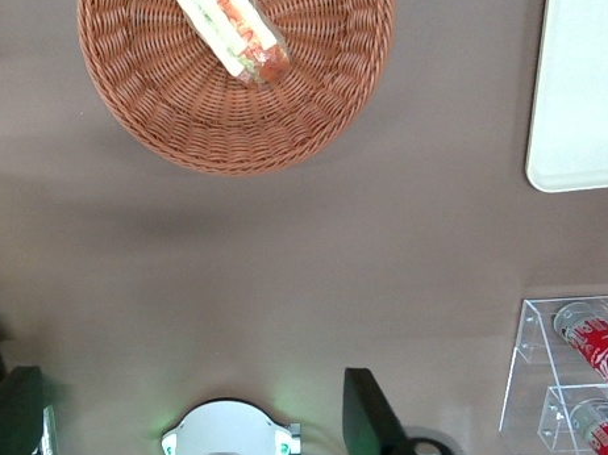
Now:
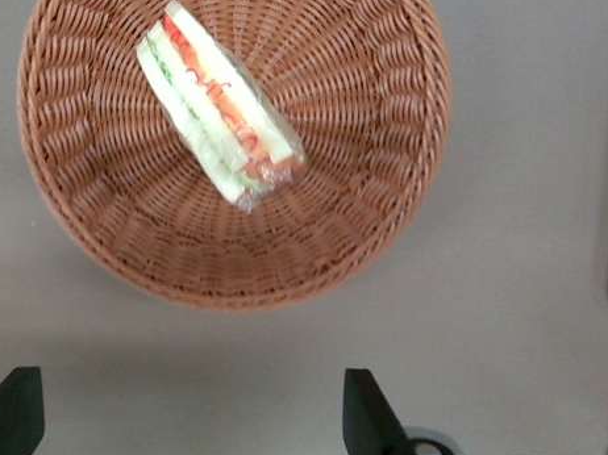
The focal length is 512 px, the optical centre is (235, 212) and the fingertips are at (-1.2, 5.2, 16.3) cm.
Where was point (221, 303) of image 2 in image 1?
[226, 168]
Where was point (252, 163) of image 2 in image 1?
[249, 49]
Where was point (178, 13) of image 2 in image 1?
out of view
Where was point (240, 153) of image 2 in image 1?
[240, 42]
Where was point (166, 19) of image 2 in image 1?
out of view
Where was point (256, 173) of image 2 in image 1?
[252, 56]
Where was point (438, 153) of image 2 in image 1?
[386, 53]
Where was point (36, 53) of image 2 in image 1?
out of view
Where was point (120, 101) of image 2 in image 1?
[150, 15]
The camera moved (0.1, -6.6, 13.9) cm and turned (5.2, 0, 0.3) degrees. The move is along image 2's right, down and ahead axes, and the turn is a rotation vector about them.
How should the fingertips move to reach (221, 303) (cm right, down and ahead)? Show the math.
In image 1: (226, 168)
Lens distortion: small
With the camera's turn undone = (226, 168) rotated by (-5.2, 0, -0.3) degrees = (226, 215)
Disparity in y = 215 − 303 = -88 px
Pixels from centre = 215 − 212 = 3 px
Depth = (focal length × move down − pixels from centre × move ahead) / disparity = (512 × (-6.6) − 3 × 13.9) / (-88) = (-3379.2 − 41.7) / (-88) = -3420.9 / (-88) = 38.9 cm
Right of the camera = (x − centre x) × depth / focal length = (221 − 235) × 38.9 / 512 = -1.1 cm
Down from the camera = (y − centre y) × depth / focal length = (303 − 212) × 38.9 / 512 = 6.9 cm
From the fingertips = (right, down, depth) − fingertips = (-1.1, 6.9, 38.9) − (-1.2, 5.2, 16.3) = (0.1, 1.7, 22.6) cm
Between the fingers? no
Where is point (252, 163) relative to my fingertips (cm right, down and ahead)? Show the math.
In image 1: (249, 49)
Lens distortion: small
With the camera's turn undone = (249, 49) rotated by (-5.2, 0, -0.3) degrees = (248, 99)
Disparity in y = 99 − 163 = -64 px
Pixels from centre = 99 − 212 = -113 px
Depth = (focal length × move down − pixels from centre × move ahead) / disparity = (512 × (-6.6) − (-113) × 13.9) / (-64) = (-3379.2 − (-1570.7)) / (-64) = -1808.5 / (-64) = 28.3 cm
Right of the camera = (x − centre x) × depth / focal length = (252 − 235) × 28.3 / 512 = 0.9 cm
Down from the camera = (y − centre y) × depth / focal length = (163 − 212) × 28.3 / 512 = -2.7 cm
From the fingertips = (right, down, depth) − fingertips = (0.9, -2.7, 28.3) − (-1.2, 5.2, 16.3) = (2.1, -7.9, 12.0) cm
Between the fingers? no
